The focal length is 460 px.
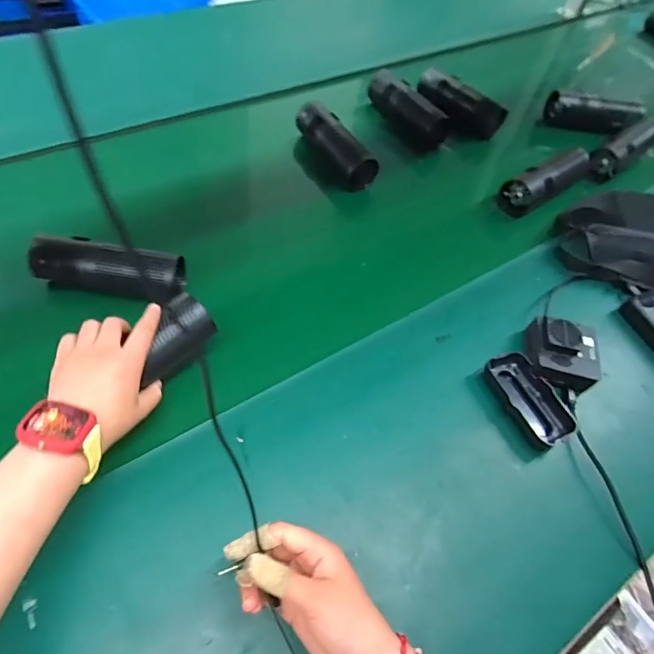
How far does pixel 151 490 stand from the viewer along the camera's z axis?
398mm

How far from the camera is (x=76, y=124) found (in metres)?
0.769

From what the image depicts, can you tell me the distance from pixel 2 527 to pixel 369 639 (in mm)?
253

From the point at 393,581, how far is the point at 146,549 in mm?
220

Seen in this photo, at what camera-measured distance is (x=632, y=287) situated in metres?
0.659

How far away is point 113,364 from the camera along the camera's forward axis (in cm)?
38.3

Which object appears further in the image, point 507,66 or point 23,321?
point 507,66

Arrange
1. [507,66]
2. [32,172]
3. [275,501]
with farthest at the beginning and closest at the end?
[507,66]
[32,172]
[275,501]

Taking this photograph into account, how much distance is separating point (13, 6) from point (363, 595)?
72.86 inches

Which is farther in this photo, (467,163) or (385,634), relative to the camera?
(467,163)

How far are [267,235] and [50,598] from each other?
0.625m

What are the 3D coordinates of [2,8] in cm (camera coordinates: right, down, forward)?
(-97.5, -95.1, 140.2)

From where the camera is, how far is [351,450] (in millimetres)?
462

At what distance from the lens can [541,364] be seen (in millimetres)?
533

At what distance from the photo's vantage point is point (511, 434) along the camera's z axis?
500 millimetres

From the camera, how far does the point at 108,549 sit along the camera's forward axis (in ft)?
1.223

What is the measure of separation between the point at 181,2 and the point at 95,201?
3.876ft

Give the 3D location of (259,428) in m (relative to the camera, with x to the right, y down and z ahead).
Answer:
(-0.070, 0.105, 0.460)

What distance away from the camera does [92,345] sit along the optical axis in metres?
0.394

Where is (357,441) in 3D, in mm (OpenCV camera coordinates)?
(31, 120, 470)

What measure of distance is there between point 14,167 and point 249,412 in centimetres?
56.6

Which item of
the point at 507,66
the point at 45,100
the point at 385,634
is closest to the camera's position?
the point at 385,634

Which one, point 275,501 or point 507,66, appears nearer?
point 275,501
